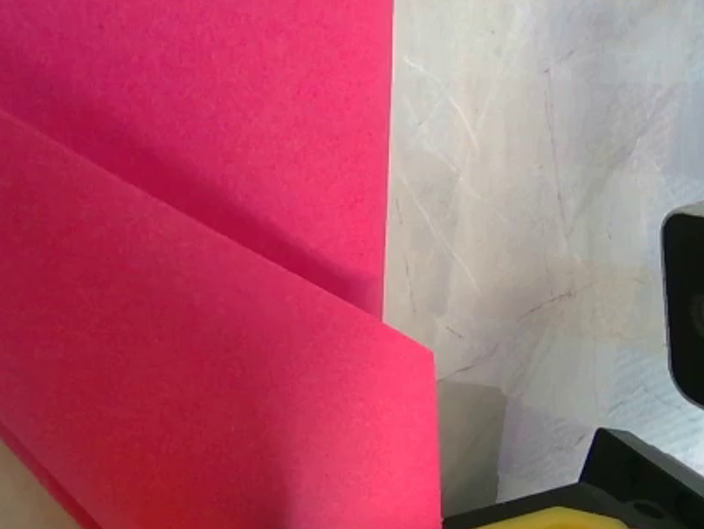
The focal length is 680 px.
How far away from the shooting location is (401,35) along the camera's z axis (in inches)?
4.20

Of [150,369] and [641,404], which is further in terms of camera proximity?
[641,404]

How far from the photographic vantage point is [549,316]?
16.9 centimetres

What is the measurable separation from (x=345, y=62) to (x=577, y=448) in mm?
158

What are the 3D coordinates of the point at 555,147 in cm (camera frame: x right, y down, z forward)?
(4.3, -2.5, 15.3)

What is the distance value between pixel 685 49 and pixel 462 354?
121 millimetres

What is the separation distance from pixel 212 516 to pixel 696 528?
0.11 m

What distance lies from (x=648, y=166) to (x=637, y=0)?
0.05 meters

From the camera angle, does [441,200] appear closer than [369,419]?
No

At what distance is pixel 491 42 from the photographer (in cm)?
12.6

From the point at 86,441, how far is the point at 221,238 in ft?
0.09

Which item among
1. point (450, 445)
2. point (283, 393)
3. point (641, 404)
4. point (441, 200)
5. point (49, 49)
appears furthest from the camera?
point (641, 404)

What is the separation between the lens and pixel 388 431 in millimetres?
96

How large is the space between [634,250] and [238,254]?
0.16 meters

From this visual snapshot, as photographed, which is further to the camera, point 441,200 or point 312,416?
point 441,200

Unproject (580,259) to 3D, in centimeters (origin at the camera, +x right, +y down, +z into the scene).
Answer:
(5.7, -0.1, 17.6)

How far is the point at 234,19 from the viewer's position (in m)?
0.07

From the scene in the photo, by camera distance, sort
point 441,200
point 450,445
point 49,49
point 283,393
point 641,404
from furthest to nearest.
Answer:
1. point 641,404
2. point 450,445
3. point 441,200
4. point 283,393
5. point 49,49

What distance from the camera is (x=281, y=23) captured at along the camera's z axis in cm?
7.7

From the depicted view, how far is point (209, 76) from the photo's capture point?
7.2cm

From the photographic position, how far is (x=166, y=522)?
7.7 centimetres

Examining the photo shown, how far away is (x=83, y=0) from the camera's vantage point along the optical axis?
0.06 metres

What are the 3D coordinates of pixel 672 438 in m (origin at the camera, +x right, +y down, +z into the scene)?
(0.132, 0.072, 0.286)
